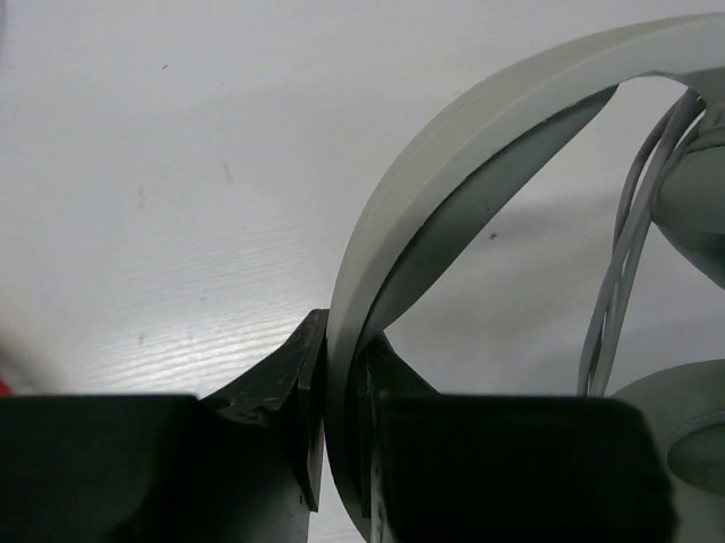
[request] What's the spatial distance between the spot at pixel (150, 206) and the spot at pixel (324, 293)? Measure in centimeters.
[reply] 14.1 centimetres
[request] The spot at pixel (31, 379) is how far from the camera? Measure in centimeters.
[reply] 29.9 centimetres
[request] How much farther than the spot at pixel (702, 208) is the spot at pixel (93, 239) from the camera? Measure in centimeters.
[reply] 19.2 centimetres
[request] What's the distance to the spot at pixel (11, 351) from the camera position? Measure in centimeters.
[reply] 30.0 centimetres
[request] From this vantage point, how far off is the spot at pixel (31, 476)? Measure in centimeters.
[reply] 3.5 centimetres
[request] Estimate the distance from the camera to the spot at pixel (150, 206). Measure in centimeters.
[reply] 32.0 centimetres
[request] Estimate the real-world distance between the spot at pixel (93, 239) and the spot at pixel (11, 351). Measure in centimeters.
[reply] 9.2 centimetres
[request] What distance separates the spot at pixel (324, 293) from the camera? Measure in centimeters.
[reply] 32.0 centimetres
